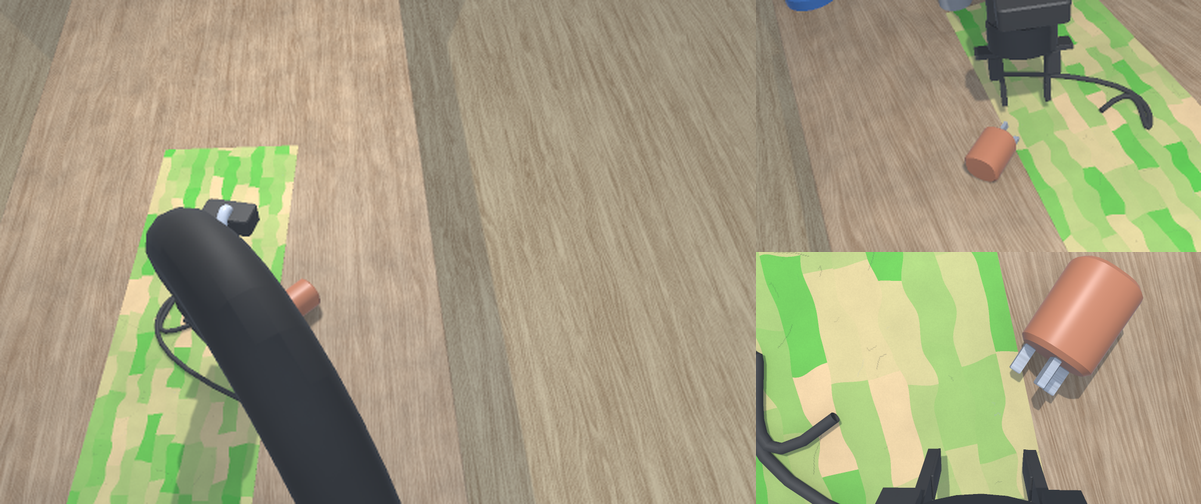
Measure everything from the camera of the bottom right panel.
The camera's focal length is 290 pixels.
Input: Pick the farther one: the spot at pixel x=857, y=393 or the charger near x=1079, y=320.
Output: The spot at pixel x=857, y=393, it's more distant.
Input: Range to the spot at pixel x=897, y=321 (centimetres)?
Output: I'd say 16.5 cm.
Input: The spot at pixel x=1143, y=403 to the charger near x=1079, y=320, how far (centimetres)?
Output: ~8.0 cm
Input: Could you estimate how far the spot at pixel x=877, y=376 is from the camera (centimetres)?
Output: Somewhere near 16.8 cm.
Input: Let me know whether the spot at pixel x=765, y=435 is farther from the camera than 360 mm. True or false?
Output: false
